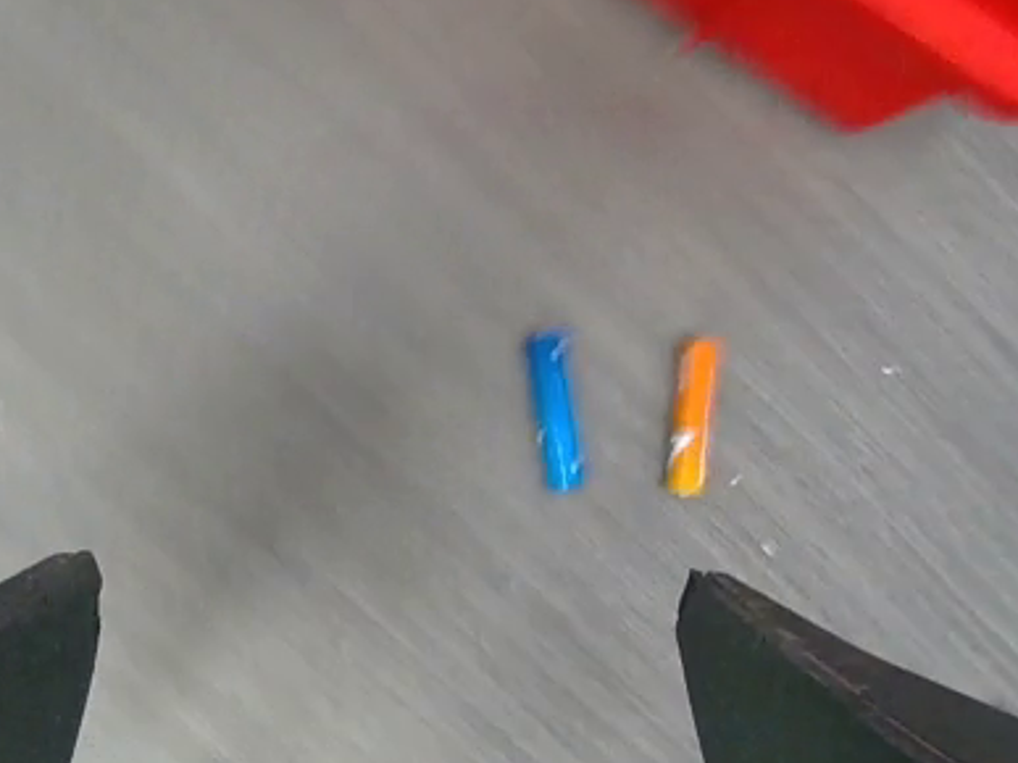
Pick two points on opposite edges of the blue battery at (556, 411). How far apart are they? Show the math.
True span: about 4.2 cm
Edges: (547, 329), (565, 489)
Span in pixels = sqrt((565 - 547)^2 + (489 - 329)^2) = 161 px
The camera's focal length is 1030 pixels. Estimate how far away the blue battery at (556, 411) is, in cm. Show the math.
Depth = focal length * true span / span in pixels = 1030 * 4.2 / 161 = 26.9 cm
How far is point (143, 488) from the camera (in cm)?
26.0
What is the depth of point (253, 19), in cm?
26.4
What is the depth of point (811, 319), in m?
0.288
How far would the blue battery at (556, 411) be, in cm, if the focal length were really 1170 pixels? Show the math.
Depth = focal length * true span / span in pixels = 1170 * 4.2 / 161 = 30.5 cm
